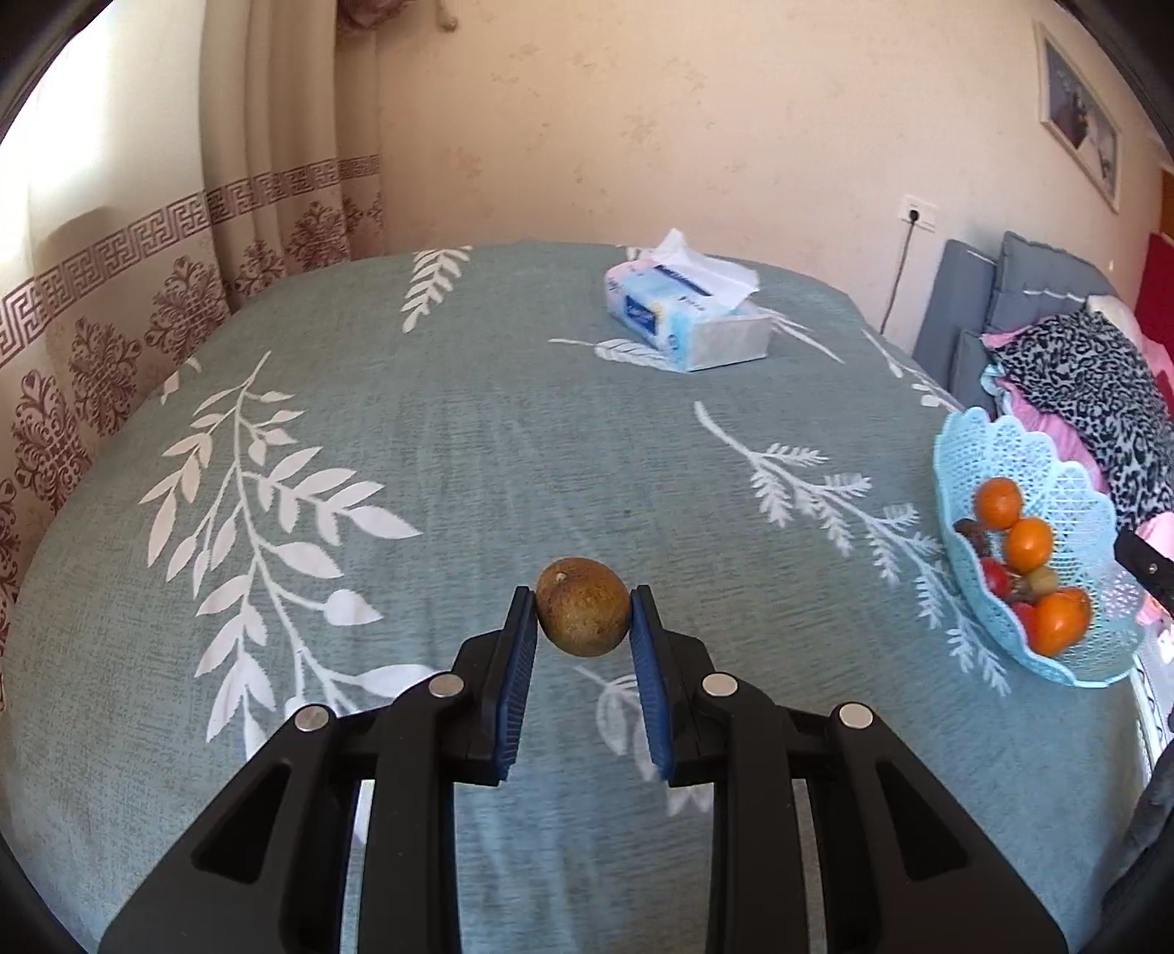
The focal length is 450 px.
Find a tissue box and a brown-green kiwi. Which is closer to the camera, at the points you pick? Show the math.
Tissue box: at (687, 316), depth ≈ 30.1 cm
Brown-green kiwi: at (582, 615), depth ≈ 10.7 cm
Depths: 10.7 < 30.1
Closer: brown-green kiwi
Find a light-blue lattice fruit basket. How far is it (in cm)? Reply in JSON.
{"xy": [962, 456], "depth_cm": 23.0}
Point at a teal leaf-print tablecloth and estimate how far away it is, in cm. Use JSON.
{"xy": [456, 456], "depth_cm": 25.0}
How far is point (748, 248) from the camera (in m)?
1.03
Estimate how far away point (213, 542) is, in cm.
18.8
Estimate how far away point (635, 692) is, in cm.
16.1
